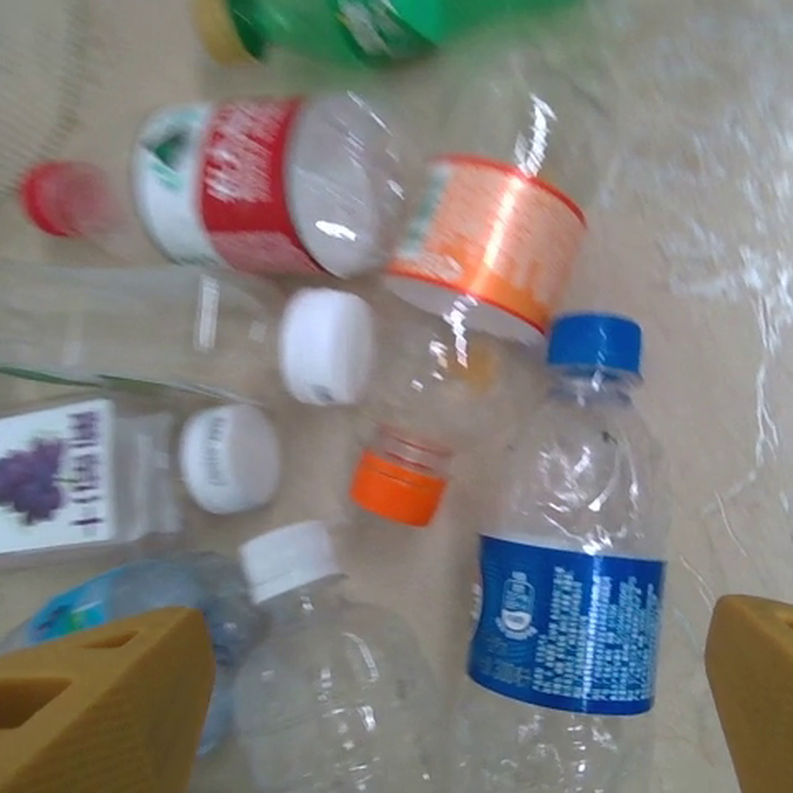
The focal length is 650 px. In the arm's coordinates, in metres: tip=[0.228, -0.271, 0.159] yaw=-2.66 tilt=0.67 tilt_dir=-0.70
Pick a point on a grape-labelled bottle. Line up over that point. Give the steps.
Grape-labelled bottle: pixel (33, 479)
Going straight down, the gripper lands at: (543, 566)
Error right in the picture ≈ -0.196 m
Error up in the picture ≈ 0.025 m
Picture right, in the arm's axes = (cos(yaw), sin(yaw)) = (cos(-2.66), sin(-2.66)) = (-0.886, -0.463)
Picture up, in the arm's axes = (-sin(yaw), cos(yaw)) = (0.463, -0.886)
Move = error right × picture right + error up × picture up = -0.196 × (-0.886, -0.463) + 0.025 × (0.463, -0.886) = (0.185, 0.069) m
Target = tip + move = (0.228, -0.271) + (0.185, 0.069) = (0.413, -0.202) m
Length of the move = √(0.185² + 0.069²) = 0.197 m
Already lined up (within 0.02 m)? 0.197 ≥ 0.02, so no
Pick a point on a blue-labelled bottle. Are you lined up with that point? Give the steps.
Blue-labelled bottle: pixel (570, 595)
Going straight down, the gripper lands at: (543, 566)
Error right in the picture ≈ 0.007 m
Error up in the picture ≈ -0.007 m
Picture right, in the arm's axes = (cos(yaw), sin(yaw)) = (cos(-2.66), sin(-2.66)) = (-0.886, -0.463)
Picture up, in the arm's axes = (-sin(yaw), cos(yaw)) = (0.463, -0.886)
Move = error right × picture right + error up × picture up = 0.007 × (-0.886, -0.463) + (-0.007) × (0.463, -0.886) = (-0.009, 0.003) m
Target = tip + move = (0.228, -0.271) + (-0.009, 0.003) = (0.219, -0.268) m
Length of the move = √((-0.009)² + 0.003²) = 0.009 m
Lined up (within 0.02 m)? 0.009 < 0.02, so yes
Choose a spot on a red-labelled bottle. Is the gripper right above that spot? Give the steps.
Red-labelled bottle: pixel (248, 182)
Going straight down, the gripper lands at: (543, 566)
Error right in the picture ≈ -0.091 m
Error up in the picture ≈ 0.119 m
Picture right, in the arm's axes = (cos(yaw), sin(yaw)) = (cos(-2.66), sin(-2.66)) = (-0.886, -0.463)
Picture up, in the arm's axes = (-sin(yaw), cos(yaw)) = (0.463, -0.886)
Move = error right × picture right + error up × picture up = -0.091 × (-0.886, -0.463) + 0.119 × (0.463, -0.886) = (0.136, -0.063) m
Target = tip + move = (0.228, -0.271) + (0.136, -0.063) = (0.364, -0.334) m
Length of the move = √(0.136² + (-0.063)²) = 0.150 m
Lined up (within 0.02 m)? 0.150 ≥ 0.02, so no
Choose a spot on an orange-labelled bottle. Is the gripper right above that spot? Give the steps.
Orange-labelled bottle: pixel (479, 248)
Going straight down, the gripper lands at: (543, 566)
Error right in the picture ≈ -0.017 m
Error up in the picture ≈ 0.091 m
Picture right, in the arm's axes = (cos(yaw), sin(yaw)) = (cos(-2.66), sin(-2.66)) = (-0.886, -0.463)
Picture up, in the arm's axes = (-sin(yaw), cos(yaw)) = (0.463, -0.886)
Move = error right × picture right + error up × picture up = -0.017 × (-0.886, -0.463) + 0.091 × (0.463, -0.886) = (0.057, -0.073) m
Target = tip + move = (0.228, -0.271) + (0.057, -0.073) = (0.285, -0.344) m
Length of the move = √(0.057² + (-0.073)²) = 0.093 m
Lined up (within 0.02 m)? 0.093 ≥ 0.02, so no
